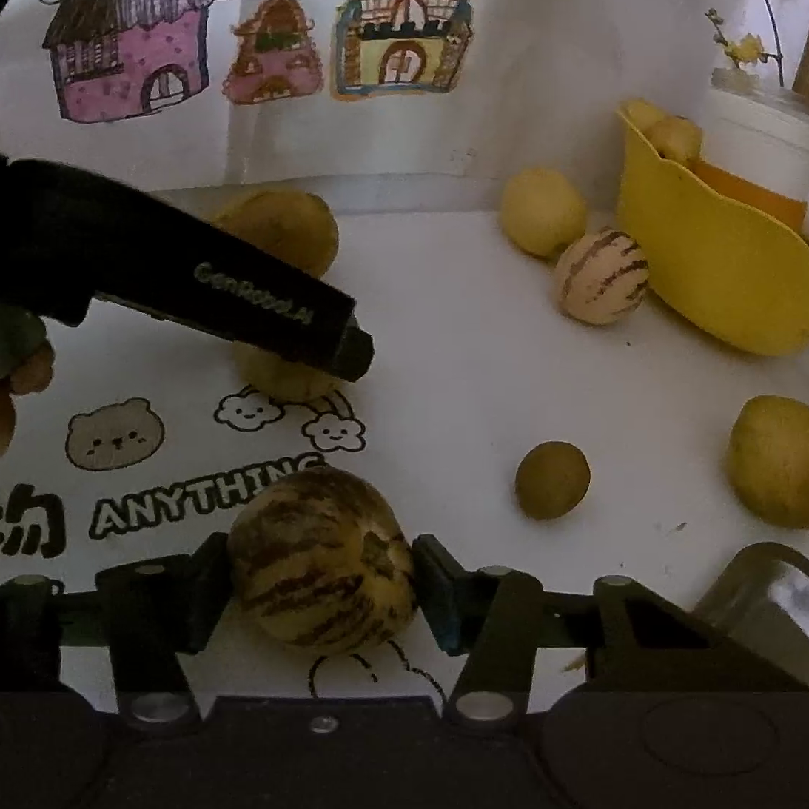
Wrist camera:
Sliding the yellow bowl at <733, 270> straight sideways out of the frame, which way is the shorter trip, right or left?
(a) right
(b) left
a
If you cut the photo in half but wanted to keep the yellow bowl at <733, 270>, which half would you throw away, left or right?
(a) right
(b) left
b
